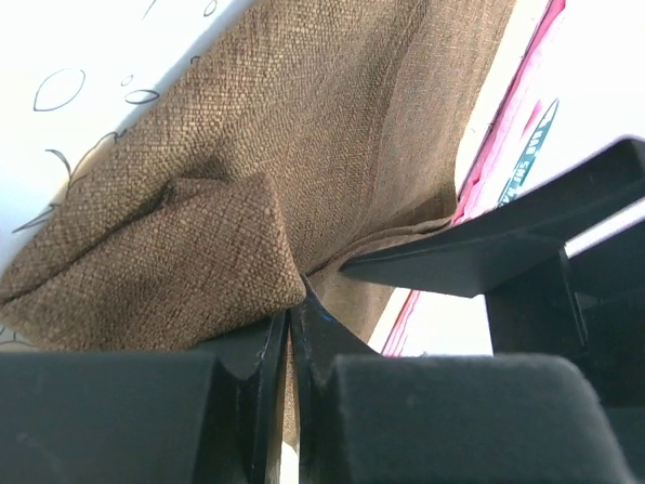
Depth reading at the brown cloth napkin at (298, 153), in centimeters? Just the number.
12.7

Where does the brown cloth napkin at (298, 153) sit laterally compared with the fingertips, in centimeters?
0.3 to the right

